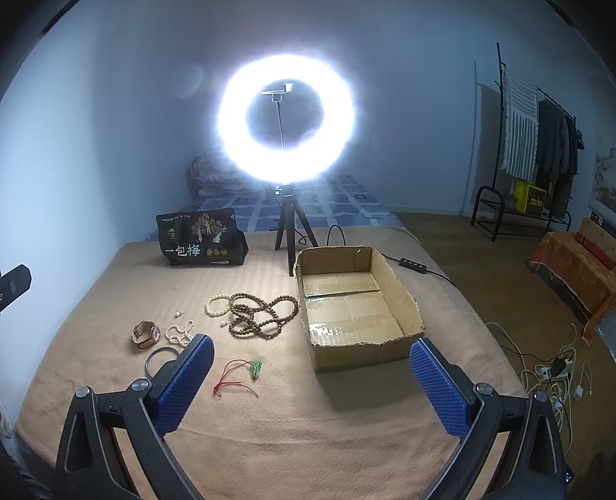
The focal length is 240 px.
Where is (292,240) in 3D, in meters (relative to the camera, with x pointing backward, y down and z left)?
(-0.534, -0.061, 0.040)

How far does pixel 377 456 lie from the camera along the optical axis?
0.677 feet

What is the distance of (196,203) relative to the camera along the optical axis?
1.14m

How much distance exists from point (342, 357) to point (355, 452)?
0.427ft

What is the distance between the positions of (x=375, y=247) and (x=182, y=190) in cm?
104.2

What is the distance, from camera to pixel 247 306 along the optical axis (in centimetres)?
43.1

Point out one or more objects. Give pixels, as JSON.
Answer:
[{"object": "red cord", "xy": [217, 388]}]

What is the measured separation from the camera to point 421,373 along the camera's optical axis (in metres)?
0.09

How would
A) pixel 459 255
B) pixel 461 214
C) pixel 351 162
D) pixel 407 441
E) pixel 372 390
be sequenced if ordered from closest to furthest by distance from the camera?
pixel 407 441
pixel 372 390
pixel 459 255
pixel 351 162
pixel 461 214

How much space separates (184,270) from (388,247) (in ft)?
1.82

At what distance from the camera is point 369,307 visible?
16.82 inches

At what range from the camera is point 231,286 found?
49.7 cm

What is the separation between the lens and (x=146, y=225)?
79.9 cm

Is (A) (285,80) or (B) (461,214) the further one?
(B) (461,214)

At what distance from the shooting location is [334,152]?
43.3cm

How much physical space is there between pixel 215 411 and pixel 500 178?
2528mm

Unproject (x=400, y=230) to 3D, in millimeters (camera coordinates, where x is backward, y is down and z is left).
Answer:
(-743, -122, -300)

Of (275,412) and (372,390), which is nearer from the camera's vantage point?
(275,412)
